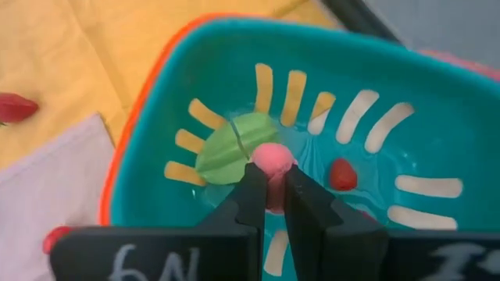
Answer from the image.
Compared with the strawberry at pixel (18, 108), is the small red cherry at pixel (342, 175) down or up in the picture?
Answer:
Down.
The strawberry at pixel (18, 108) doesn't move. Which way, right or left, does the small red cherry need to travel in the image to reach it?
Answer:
Left.
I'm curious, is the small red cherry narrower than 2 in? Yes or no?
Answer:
Yes.
